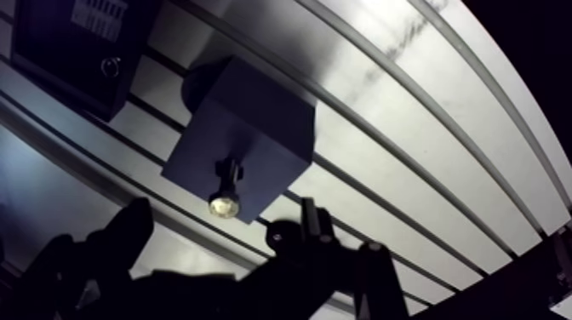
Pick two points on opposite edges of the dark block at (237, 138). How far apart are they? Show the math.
Physical span ~ 9.7 cm
Edge pixels: (203, 198), (272, 80)
Apparent span = sqrt((272 - 203)**2 + (198 - 80)**2) = 137 px
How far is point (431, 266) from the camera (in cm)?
36.0
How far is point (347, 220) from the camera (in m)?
0.321
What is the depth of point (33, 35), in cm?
20.5
